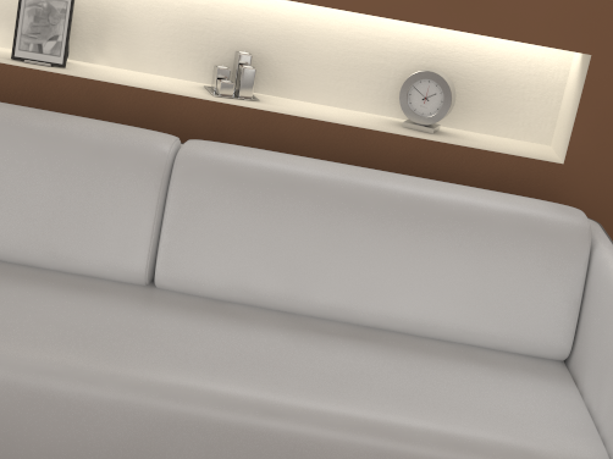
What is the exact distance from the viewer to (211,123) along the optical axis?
125 inches

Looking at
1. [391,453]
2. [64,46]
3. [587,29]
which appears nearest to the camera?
[391,453]

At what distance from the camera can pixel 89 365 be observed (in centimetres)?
217

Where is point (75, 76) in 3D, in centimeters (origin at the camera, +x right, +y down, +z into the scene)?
(-67, -44, 317)

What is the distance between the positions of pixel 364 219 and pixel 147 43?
3.65 feet

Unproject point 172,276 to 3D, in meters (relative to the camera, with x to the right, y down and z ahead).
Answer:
(-0.33, 0.12, 2.65)

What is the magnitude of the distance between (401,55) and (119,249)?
3.85 feet

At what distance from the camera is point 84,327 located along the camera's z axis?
2344mm

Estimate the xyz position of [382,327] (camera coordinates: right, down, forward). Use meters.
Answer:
(0.19, 0.24, 2.66)

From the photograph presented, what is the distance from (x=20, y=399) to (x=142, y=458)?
269 millimetres

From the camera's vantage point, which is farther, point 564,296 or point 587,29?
point 587,29

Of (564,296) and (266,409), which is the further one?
(564,296)

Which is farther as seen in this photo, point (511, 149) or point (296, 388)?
point (511, 149)

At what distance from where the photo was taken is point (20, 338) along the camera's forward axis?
87.7 inches

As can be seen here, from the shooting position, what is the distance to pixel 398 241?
264 cm

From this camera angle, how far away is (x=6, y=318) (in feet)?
7.62

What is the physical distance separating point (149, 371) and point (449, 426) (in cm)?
62

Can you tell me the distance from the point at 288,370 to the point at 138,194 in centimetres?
64

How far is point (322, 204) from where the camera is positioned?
265 cm

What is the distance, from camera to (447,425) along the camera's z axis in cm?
217

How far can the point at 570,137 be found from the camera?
3129mm

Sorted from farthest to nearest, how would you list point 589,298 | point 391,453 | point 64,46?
1. point 64,46
2. point 589,298
3. point 391,453

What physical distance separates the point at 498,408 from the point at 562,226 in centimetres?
58
